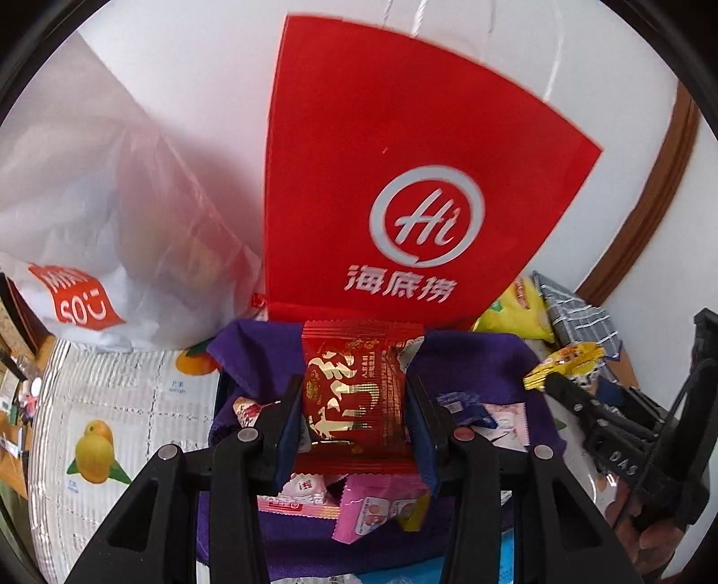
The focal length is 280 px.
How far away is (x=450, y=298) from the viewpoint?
24.7 cm

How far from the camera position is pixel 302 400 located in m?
0.098

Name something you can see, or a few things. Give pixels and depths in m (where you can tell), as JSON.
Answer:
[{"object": "yellow packet", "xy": [566, 360], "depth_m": 0.152}, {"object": "red snack packet", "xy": [353, 395], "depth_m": 0.097}, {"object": "tablecloth", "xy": [113, 427]}, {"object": "white plastic bag", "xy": [113, 225]}, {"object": "red paper bag", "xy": [404, 180], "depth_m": 0.157}]

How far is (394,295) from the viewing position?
240 mm

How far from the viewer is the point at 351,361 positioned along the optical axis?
104 millimetres

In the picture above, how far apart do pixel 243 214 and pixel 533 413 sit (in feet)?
1.302

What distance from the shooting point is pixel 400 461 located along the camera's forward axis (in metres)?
0.088

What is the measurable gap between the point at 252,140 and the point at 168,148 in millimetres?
96

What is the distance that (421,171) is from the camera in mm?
152

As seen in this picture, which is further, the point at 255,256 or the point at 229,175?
the point at 255,256

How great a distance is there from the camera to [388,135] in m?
0.132

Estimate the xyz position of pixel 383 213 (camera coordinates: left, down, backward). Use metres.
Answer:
(-0.019, -0.066, -0.175)

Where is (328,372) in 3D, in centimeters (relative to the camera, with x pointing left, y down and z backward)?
(1.0, 2.3, -10.2)

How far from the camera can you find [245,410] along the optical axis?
176 mm

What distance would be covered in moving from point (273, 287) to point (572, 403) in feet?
0.806

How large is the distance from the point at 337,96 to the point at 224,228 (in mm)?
159

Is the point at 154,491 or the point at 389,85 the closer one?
the point at 154,491

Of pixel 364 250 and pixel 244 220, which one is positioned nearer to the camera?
pixel 364 250
